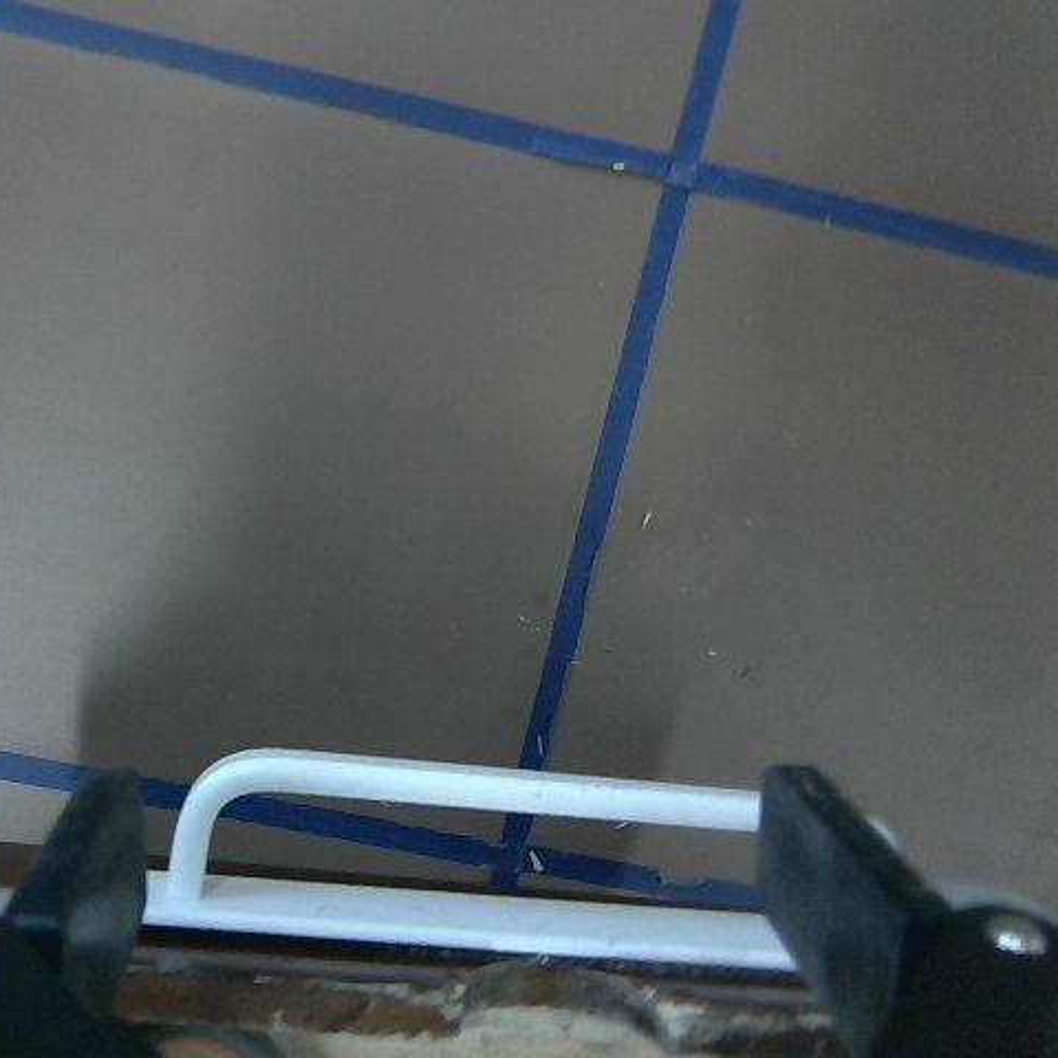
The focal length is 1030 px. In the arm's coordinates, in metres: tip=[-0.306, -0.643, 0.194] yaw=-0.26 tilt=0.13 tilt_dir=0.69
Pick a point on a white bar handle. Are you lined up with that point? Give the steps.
White bar handle: at (470, 785)
Where the gripper would land: (382, 583)
Gap right in the picture ≈ 0.012 m
Gap up in the picture ≈ -0.024 m
Picture right, in the arm's axes = (cos(yaw), sin(yaw)) = (cos(-0.26), sin(-0.26)) = (0.966, -0.257)
Picture up, in the arm's axes = (-sin(yaw), cos(yaw)) = (0.257, 0.966)
Move = gap right * picture right + gap up * picture up = 0.012 * (0.966, -0.257) + (-0.024) * (0.257, 0.966) = (0.005, -0.026) m
Goal = tip + move = (-0.306, -0.643) + (0.005, -0.026) = (-0.301, -0.669) m
Distance to move = sqrt(0.005^2 + (-0.026)^2) = 0.026 m
Lined up (within 0.02 m)? 0.026 >= 0.02, so no
